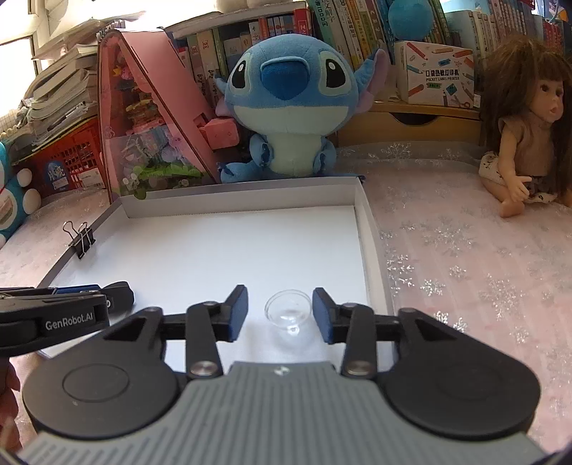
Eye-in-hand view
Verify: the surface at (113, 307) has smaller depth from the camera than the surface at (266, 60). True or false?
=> True.
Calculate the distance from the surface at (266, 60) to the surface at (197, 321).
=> The surface at (266, 60) and the surface at (197, 321) sit about 0.24 metres from each other.
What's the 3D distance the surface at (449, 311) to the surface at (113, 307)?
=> A straight line from the surface at (449, 311) to the surface at (113, 307) would be 0.25 metres long.
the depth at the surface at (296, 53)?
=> Seen from the camera, the surface at (296, 53) lies at a depth of 0.22 metres.
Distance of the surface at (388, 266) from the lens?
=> The surface at (388, 266) appears at a camera distance of 0.20 metres.
